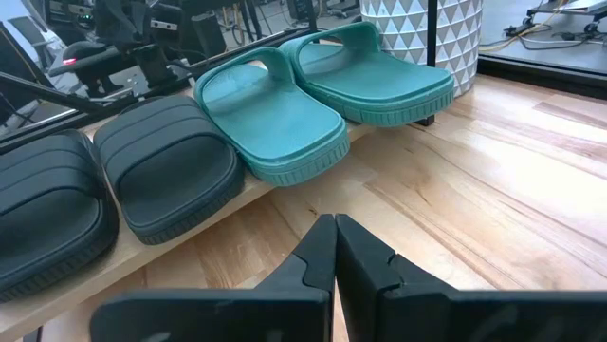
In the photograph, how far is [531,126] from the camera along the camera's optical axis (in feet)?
0.97

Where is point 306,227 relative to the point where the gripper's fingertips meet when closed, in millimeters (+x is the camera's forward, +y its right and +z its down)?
(149, -9, 27)

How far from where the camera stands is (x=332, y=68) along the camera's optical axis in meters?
0.33

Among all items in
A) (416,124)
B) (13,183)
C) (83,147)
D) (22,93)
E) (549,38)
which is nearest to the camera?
(13,183)

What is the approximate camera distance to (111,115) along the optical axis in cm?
62.4

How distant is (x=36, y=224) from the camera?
0.20 metres

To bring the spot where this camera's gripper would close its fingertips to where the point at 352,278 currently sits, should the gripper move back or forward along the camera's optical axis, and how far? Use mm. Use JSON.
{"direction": "back", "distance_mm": 31}

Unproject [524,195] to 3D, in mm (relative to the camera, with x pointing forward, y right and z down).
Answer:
(233, 167, 17)

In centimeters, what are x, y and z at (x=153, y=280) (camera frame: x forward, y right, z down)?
(24.9, -12.3, 8.7)

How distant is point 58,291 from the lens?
0.20 metres

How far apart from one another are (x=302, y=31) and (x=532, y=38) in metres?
2.82

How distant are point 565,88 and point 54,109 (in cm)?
88.7

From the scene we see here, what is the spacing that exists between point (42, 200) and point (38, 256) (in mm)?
41

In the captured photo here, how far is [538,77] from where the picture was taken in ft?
1.15

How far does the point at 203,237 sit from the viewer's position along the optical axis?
0.28 m

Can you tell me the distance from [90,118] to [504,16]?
12.578 feet

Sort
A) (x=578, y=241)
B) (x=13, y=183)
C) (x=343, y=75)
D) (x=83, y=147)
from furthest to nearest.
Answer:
(x=343, y=75) → (x=83, y=147) → (x=13, y=183) → (x=578, y=241)

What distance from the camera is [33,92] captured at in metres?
0.56

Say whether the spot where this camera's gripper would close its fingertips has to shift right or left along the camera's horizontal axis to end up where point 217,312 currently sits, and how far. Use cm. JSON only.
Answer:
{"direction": "left", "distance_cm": 2.1}

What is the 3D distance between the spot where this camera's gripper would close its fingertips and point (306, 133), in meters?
0.13

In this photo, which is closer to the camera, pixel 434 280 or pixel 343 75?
pixel 434 280

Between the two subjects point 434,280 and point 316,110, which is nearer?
point 434,280

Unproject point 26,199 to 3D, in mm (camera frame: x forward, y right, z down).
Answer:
(203, -185, 17)

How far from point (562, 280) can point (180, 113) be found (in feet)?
0.93

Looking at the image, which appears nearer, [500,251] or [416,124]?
[500,251]

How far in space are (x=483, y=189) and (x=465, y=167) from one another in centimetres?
3.1

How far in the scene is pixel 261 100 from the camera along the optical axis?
0.31 m
